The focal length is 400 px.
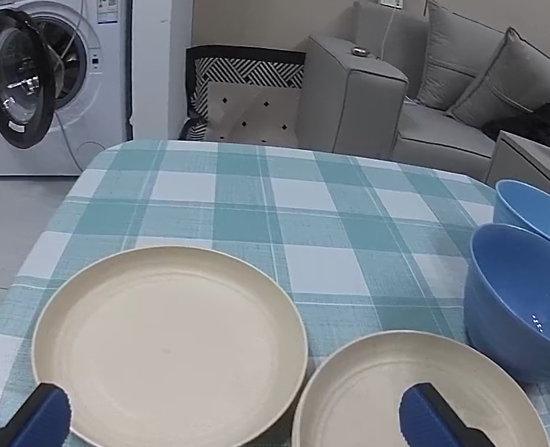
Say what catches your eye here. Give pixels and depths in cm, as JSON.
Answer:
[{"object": "checked tablecloth", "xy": [258, 205], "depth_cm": 47.2}, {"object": "grey sofa", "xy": [439, 131], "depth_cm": 124.2}, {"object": "single cream plate", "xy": [168, 352], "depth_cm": 27.3}, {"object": "washing machine", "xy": [53, 63], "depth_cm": 92.5}, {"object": "low side table", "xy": [525, 159], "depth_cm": 81.9}]

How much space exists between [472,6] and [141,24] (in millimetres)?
1521

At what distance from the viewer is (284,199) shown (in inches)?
19.43

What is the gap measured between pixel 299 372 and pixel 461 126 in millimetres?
1422

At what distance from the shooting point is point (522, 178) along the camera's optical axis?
83.0cm

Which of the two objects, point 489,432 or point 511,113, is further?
point 511,113

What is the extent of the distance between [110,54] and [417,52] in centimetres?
124.3

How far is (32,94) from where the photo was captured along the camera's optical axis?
42.94 inches

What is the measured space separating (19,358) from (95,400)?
0.077 m

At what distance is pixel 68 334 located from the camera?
259 mm

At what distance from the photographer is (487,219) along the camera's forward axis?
0.550 m

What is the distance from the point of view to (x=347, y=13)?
62.92 inches

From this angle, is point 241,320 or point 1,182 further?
point 1,182

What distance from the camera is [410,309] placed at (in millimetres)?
356

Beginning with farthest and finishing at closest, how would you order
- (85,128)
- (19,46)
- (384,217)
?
(85,128)
(19,46)
(384,217)

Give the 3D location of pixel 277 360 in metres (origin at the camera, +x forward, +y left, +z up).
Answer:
(0.275, -0.003, -0.099)

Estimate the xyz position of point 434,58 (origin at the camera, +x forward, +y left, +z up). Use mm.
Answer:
(1447, -666, 697)

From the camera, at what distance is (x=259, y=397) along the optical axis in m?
0.249
